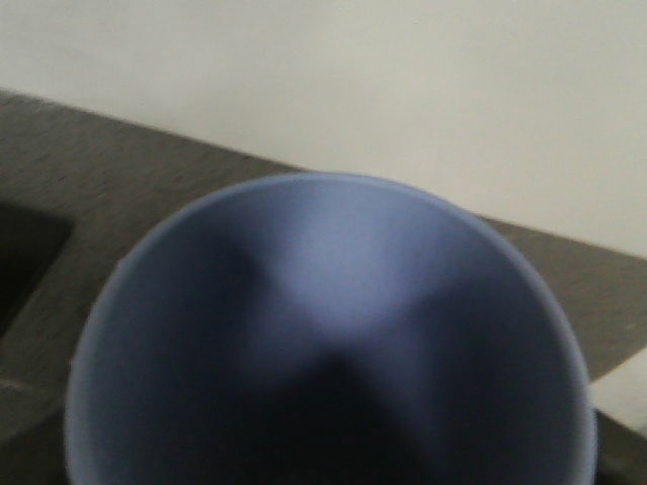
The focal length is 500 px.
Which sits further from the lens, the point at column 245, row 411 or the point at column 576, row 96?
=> The point at column 576, row 96.
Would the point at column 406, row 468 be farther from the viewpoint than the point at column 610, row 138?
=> Nope.
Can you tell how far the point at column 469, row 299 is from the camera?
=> Approximately 0.11 metres.
